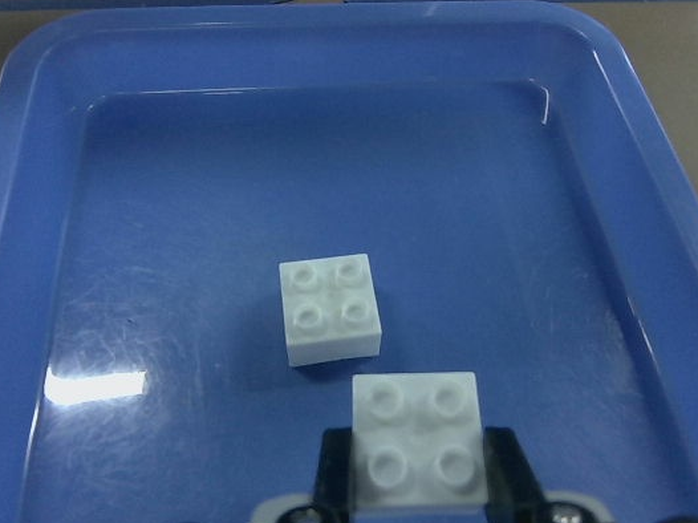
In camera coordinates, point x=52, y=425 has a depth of 210 millimeters.
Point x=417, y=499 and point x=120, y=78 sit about 230 millimeters from each other.
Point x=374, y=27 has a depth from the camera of 280 millimeters.
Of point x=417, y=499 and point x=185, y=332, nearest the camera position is point x=417, y=499.
